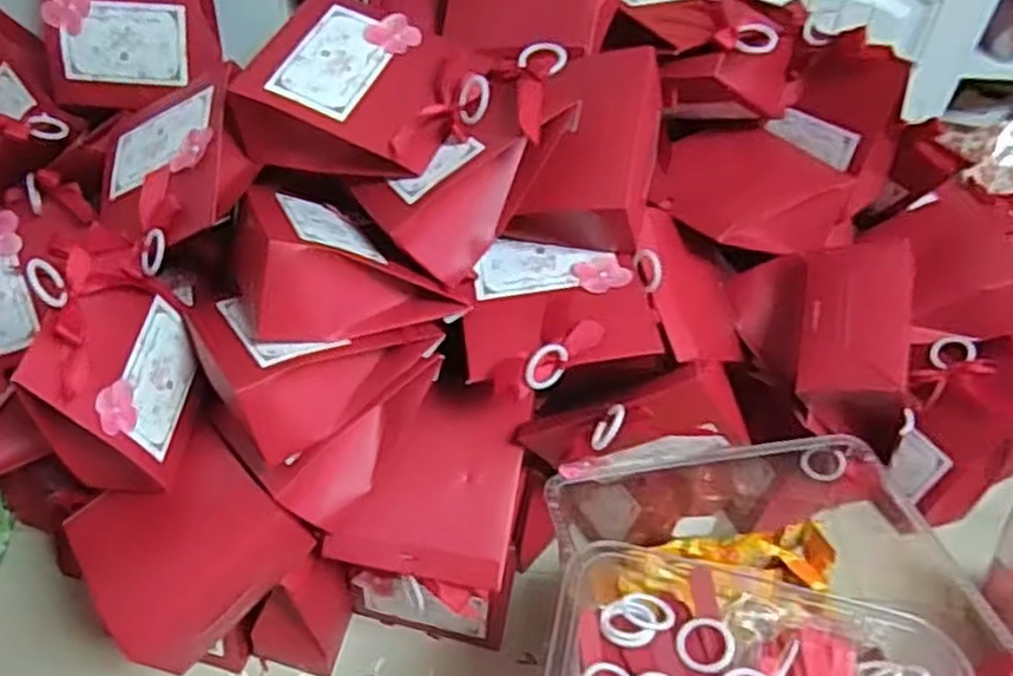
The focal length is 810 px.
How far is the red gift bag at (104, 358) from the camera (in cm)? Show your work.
Endpoints: (104, 228), (105, 490)
Physical span: about 20.8 cm
Span in pixels = sqrt((105 - 104)^2 + (490 - 228)^2) = 262 px
Depth = focal length * physical span / span in pixels = 810 * 20.8 / 262 = 64.3 cm
